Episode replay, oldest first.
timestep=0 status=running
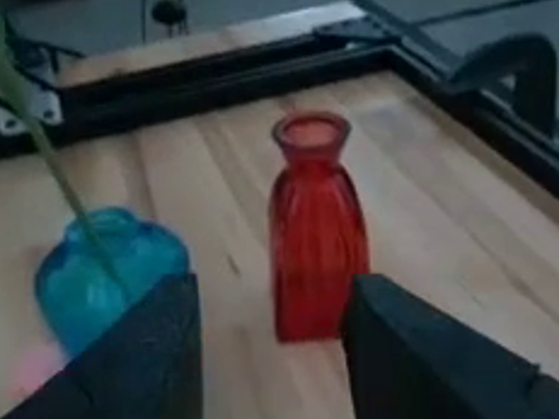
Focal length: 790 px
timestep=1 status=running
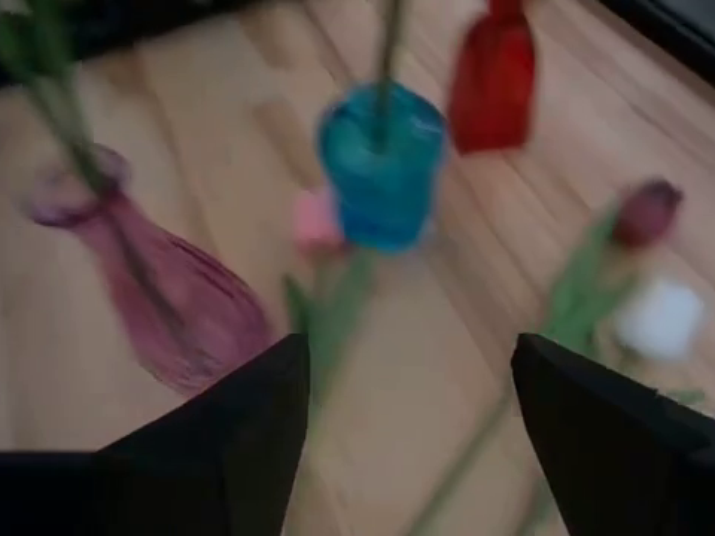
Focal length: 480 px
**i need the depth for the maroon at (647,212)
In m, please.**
0.271

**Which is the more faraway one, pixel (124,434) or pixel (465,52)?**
pixel (465,52)

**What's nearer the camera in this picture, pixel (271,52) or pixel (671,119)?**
pixel (671,119)

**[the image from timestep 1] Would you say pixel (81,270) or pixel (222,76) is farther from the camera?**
pixel (222,76)

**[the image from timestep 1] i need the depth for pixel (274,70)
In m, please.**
0.408

